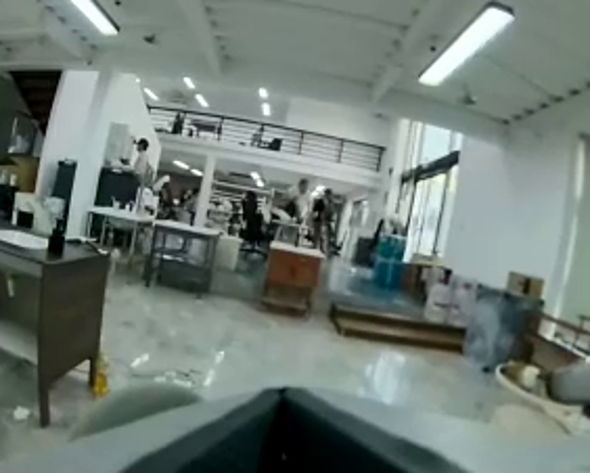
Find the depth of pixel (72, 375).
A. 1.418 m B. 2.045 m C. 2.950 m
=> A.
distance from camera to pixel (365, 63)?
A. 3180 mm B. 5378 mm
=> A.
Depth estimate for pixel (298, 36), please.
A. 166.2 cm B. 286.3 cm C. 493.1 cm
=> B.
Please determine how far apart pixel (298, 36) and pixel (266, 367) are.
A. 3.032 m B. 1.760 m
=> A.
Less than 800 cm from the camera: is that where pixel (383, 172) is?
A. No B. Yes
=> B.
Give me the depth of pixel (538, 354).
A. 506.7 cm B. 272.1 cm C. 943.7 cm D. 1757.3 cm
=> B.
